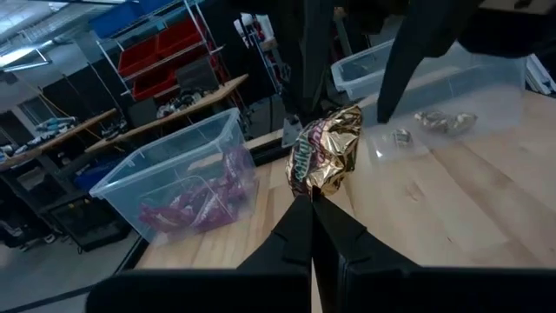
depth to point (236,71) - 348.2 cm.
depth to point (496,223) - 28.2 cm.
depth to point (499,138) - 39.2 cm.
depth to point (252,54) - 340.5 cm.
